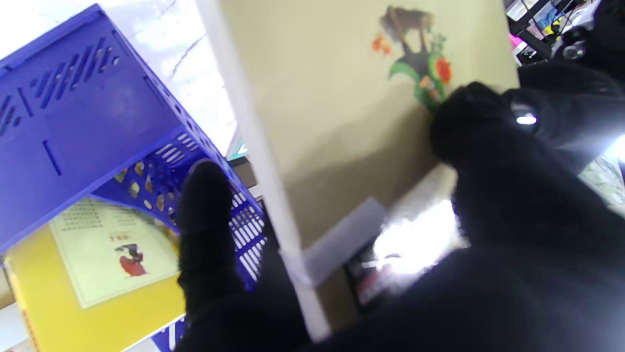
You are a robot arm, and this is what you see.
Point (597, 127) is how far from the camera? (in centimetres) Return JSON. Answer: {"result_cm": 13.5}
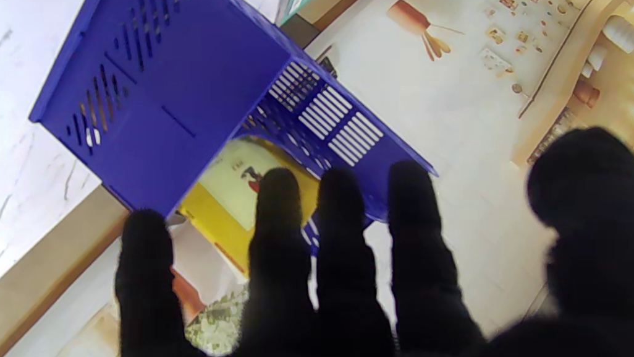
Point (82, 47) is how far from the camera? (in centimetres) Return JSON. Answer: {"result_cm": 21.0}
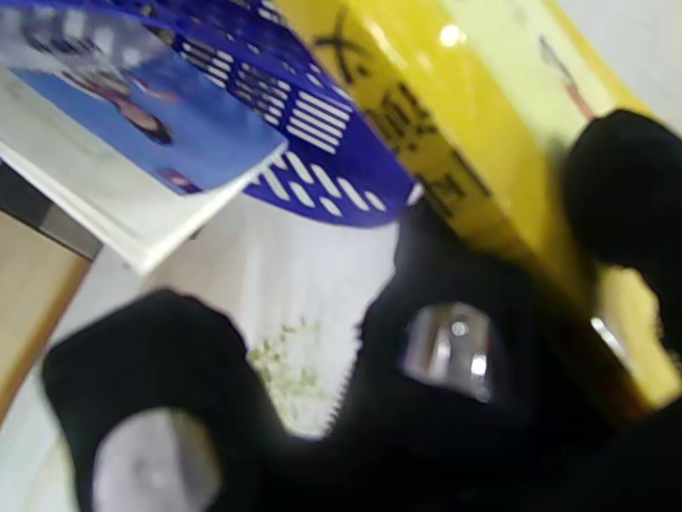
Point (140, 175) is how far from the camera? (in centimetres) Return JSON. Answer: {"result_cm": 26.8}
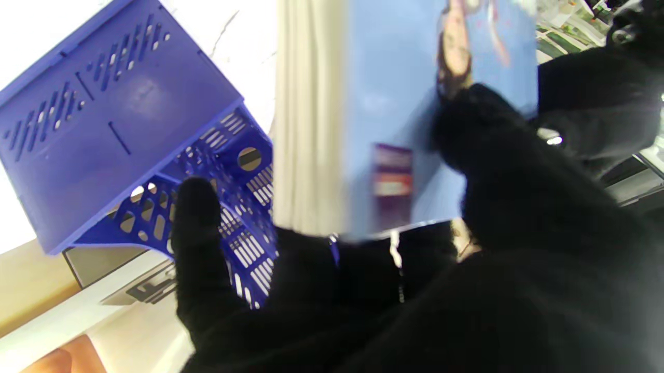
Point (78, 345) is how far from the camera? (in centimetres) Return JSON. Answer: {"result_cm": 42.7}
